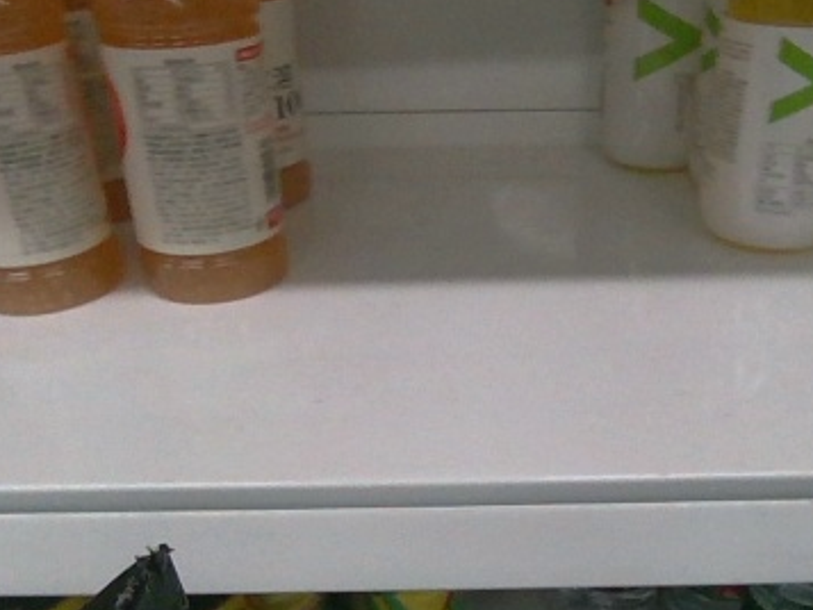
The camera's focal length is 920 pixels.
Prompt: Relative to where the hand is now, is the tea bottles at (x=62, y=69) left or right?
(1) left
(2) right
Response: 1

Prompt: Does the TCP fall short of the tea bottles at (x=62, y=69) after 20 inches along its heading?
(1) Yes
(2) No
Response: 2

